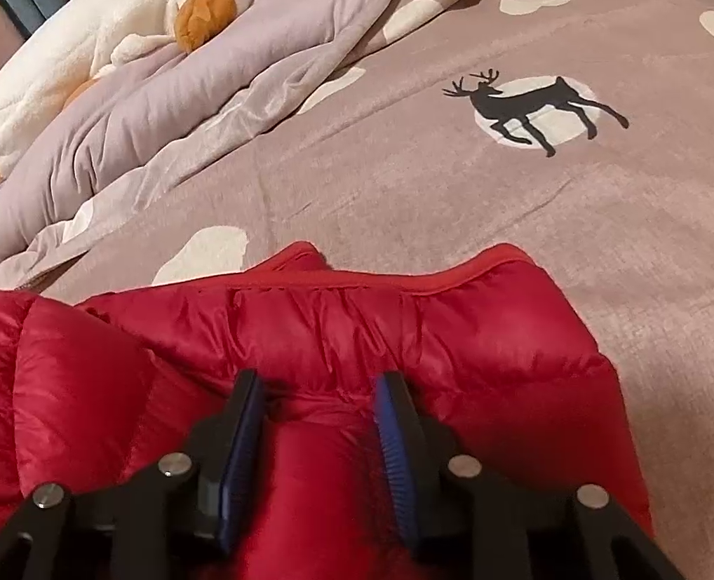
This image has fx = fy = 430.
Question: Give the depth of the spot at pixel (562, 158) relative to the camera. Measure in cm. Use a full sentence.
Answer: The estimated depth of the spot at pixel (562, 158) from the camera is 16.4 cm.

Question: Give the depth of the spot at pixel (440, 468) relative to the camera. Measure in cm. Use a full sentence.
Answer: The estimated depth of the spot at pixel (440, 468) from the camera is 7.9 cm.

Question: Give the depth of the spot at pixel (196, 204) relative to the camera. Measure in cm. Use a full sentence.
Answer: The estimated depth of the spot at pixel (196, 204) from the camera is 27.2 cm.

Question: Give the depth of the spot at pixel (94, 244) relative to the camera. Measure in cm. Use a full sentence.
Answer: The estimated depth of the spot at pixel (94, 244) from the camera is 31.0 cm.

Question: Give the depth of the spot at pixel (468, 45) relative to the camera. Measure in cm. Use a full sentence.
Answer: The estimated depth of the spot at pixel (468, 45) from the camera is 26.5 cm.

